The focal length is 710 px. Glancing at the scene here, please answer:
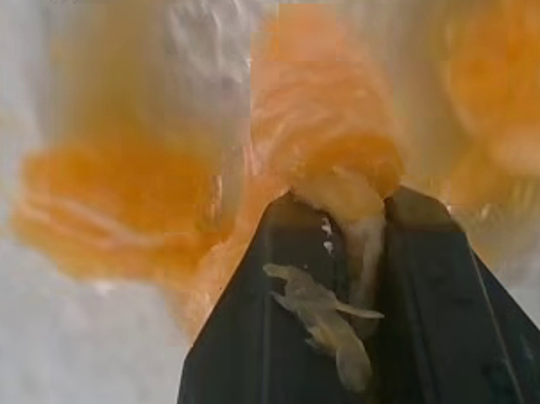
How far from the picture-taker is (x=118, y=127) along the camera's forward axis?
15.4 cm

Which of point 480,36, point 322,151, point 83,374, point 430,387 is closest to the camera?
point 430,387

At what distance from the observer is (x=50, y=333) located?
0.565 feet

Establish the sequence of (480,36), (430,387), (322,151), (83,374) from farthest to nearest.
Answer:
(83,374), (480,36), (322,151), (430,387)

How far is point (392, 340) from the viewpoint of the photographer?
0.073m

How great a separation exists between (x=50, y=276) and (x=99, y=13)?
6.2cm

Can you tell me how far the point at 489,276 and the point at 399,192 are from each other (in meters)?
0.018

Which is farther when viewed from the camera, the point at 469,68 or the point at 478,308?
the point at 469,68

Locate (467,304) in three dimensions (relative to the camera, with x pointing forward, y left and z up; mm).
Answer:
(71, -20, -10)

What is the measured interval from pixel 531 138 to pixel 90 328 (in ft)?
0.360

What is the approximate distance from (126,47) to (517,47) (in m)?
0.082

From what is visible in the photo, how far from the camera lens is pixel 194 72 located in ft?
0.504

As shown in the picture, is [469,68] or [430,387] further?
[469,68]

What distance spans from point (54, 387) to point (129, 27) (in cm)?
9.0

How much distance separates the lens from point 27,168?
0.505 feet

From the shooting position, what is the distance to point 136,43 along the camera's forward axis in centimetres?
15.1

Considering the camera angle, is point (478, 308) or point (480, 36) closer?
point (478, 308)

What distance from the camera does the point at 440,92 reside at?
0.484 ft

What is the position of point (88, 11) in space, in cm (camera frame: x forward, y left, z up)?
(14.7, 3.9, 4.1)

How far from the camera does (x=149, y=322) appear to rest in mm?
172

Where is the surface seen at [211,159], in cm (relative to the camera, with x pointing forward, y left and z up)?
(15.8, 1.3, 1.0)

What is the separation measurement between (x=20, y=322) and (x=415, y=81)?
0.108 m

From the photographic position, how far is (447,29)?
0.144 m
